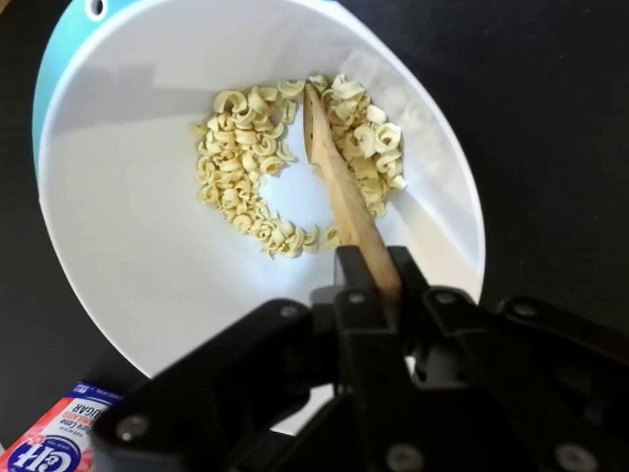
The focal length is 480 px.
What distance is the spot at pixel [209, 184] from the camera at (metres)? 0.419 metres, roughly.
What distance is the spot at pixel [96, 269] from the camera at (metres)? 0.361 metres, roughly.
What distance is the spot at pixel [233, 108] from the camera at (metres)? 0.367 metres, roughly.
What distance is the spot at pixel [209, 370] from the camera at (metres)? 0.098 metres, roughly.
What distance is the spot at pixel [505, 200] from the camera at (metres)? 0.402 metres, roughly.
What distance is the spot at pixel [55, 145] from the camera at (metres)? 0.290 metres, roughly.
